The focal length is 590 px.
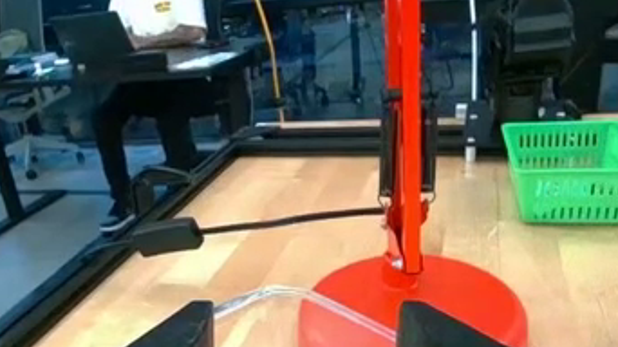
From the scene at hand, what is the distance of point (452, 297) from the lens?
15.89 inches

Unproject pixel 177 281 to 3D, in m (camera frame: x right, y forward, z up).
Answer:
(-0.119, 0.514, -0.097)

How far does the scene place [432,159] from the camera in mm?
368

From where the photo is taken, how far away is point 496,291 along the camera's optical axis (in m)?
0.409

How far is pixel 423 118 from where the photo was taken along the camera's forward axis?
1.161 ft

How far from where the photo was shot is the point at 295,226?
0.605 meters

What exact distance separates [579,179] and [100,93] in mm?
2322

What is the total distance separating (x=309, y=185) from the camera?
719 mm

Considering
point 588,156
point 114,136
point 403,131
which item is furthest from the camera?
point 114,136

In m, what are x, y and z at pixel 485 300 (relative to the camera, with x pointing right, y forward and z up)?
(0.117, 0.399, -0.086)

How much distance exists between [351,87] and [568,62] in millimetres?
2898

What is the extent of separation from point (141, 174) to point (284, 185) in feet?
0.579

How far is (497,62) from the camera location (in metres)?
0.704

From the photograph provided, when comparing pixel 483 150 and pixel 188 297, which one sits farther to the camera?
pixel 483 150

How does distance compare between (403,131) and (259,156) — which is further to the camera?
(259,156)

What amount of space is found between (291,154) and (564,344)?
0.502 metres

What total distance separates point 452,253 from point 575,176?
126mm

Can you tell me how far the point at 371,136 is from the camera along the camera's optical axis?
2.734 ft

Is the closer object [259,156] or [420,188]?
[420,188]

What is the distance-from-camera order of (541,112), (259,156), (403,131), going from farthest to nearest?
(259,156) → (541,112) → (403,131)

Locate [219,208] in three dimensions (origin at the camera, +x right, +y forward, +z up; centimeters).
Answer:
(-10.4, 67.0, -4.1)

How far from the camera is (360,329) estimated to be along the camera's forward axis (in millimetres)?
379

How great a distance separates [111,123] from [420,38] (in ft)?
7.945
